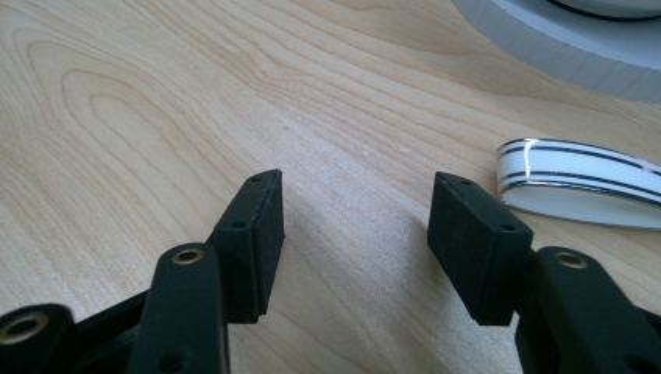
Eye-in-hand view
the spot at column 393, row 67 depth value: 6 inches
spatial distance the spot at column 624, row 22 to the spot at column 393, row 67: 4 inches
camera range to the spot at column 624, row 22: 6 inches
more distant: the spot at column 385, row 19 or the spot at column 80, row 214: The spot at column 385, row 19
